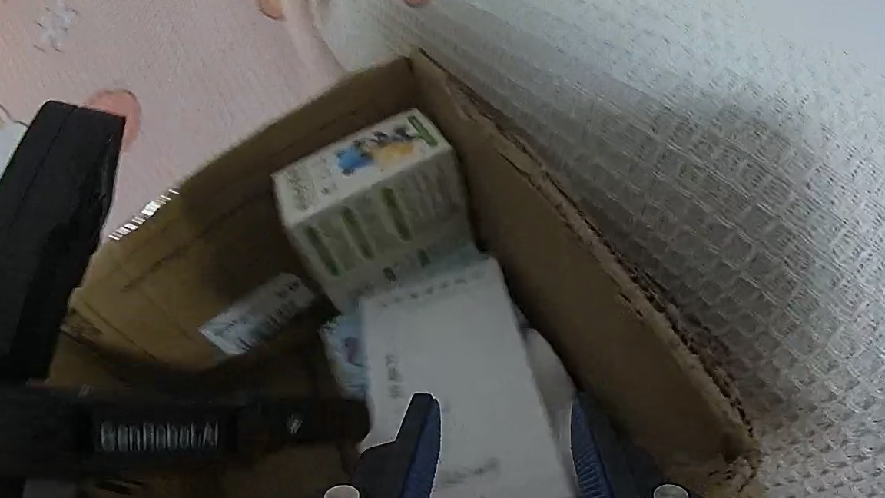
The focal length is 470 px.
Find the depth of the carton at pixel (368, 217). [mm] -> It's roughly 214 mm from the lens.
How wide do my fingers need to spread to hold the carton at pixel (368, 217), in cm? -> My estimate is 8.5 cm.
